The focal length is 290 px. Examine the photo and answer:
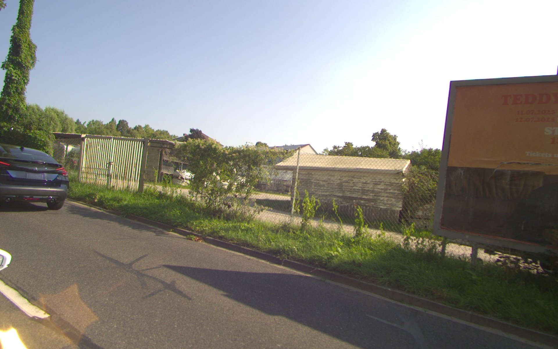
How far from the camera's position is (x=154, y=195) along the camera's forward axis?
9459 mm

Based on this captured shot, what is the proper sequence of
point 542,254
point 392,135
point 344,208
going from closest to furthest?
point 542,254 < point 344,208 < point 392,135

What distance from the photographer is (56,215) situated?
23.2ft

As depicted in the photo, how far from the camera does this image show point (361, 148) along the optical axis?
5546cm

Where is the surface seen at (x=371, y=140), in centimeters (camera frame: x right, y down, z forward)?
(2521, -1114, 7894)

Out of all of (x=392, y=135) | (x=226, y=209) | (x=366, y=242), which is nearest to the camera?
(x=366, y=242)

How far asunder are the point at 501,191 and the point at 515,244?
0.85 meters

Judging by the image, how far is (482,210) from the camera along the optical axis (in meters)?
4.94

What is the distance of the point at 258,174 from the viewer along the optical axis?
24.0 ft

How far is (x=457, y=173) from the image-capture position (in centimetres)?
519

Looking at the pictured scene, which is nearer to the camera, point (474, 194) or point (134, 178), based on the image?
point (474, 194)

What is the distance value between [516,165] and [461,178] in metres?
0.80

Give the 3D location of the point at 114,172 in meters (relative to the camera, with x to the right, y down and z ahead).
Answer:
(-6.25, -0.35, 10.80)

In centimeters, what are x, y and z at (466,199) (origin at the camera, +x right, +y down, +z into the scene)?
(331, 29, 511)

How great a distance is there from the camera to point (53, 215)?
702 cm

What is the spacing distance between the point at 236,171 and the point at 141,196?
3.84 metres

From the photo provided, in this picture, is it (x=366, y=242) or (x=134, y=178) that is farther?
(x=134, y=178)

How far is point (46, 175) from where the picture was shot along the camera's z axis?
667 cm

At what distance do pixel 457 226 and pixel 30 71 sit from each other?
2089 centimetres

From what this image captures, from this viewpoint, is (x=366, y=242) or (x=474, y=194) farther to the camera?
(x=366, y=242)

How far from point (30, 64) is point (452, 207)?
826 inches

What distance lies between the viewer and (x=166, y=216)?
24.6 feet

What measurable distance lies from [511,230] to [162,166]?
1815 cm
